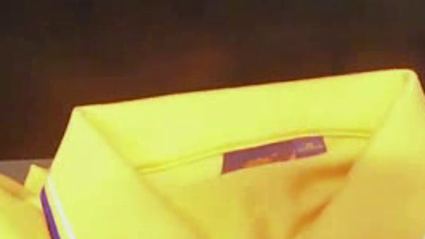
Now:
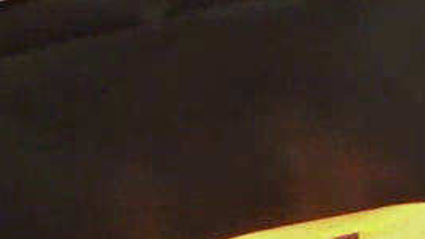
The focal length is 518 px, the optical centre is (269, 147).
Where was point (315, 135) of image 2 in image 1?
[259, 41]
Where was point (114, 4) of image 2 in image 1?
out of view
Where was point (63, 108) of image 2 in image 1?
out of view
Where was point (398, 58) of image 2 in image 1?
out of view
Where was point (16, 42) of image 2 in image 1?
out of view
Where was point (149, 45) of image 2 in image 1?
out of view
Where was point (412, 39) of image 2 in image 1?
out of view
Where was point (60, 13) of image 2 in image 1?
out of view
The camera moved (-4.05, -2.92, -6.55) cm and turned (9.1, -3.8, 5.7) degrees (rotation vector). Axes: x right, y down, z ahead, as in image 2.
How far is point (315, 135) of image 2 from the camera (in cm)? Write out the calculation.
Match in image 1: (259, 41)
Lens distortion: too large to triangulate
Estimated depth: about 68.2 cm
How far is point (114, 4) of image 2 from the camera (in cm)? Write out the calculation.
Match in image 1: out of view, so can't triangulate
Estimated depth: about 54.8 cm
